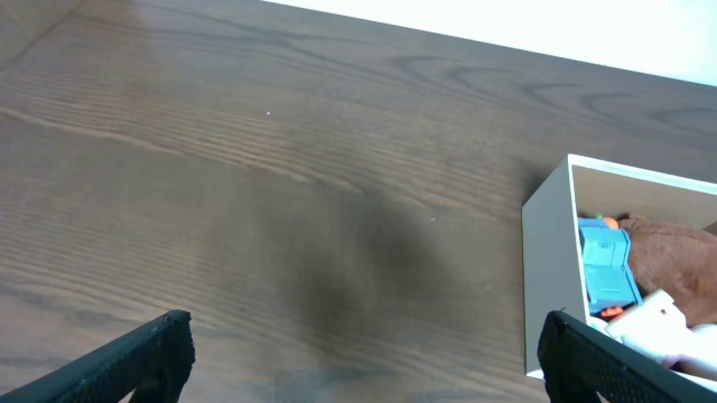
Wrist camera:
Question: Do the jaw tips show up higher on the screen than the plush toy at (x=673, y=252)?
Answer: no

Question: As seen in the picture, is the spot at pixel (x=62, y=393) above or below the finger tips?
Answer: below

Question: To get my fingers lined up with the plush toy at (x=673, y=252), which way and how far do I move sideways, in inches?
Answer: 11.0 in right

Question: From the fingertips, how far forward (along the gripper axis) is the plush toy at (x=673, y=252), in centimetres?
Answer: 19.8 cm

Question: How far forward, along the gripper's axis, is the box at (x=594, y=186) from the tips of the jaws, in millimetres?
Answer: 264 mm

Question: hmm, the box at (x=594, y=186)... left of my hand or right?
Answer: right

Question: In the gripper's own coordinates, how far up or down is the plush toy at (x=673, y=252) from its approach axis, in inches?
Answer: 4.3 in down

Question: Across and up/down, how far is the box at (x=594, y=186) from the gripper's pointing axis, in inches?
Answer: 9.3 in right, 2.9 in down

